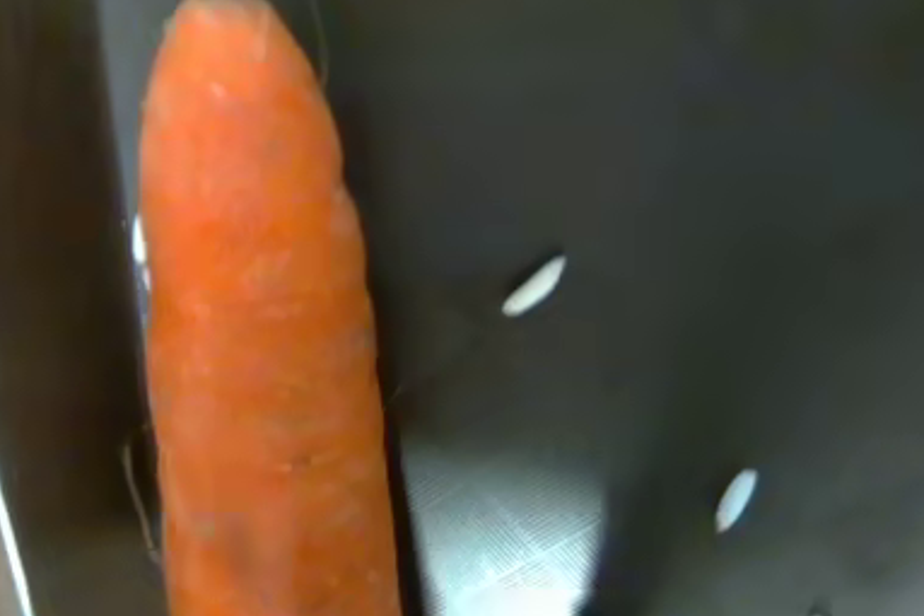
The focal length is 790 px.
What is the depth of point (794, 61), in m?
0.06
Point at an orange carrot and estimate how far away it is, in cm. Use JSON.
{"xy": [264, 390], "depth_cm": 6.4}
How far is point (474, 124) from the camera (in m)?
0.07
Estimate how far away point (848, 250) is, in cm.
6.6
